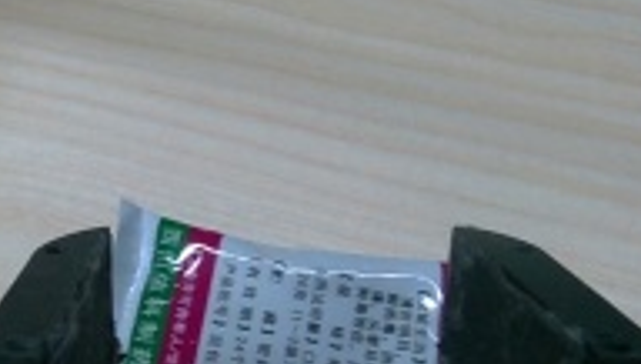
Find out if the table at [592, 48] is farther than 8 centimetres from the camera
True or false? true
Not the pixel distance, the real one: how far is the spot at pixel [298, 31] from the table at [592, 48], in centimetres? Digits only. 7.1
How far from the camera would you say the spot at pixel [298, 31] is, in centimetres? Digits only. 18.8
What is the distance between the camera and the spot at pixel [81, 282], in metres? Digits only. 0.082
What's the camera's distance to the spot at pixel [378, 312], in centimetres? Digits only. 13.9
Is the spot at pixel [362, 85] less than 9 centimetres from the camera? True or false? false
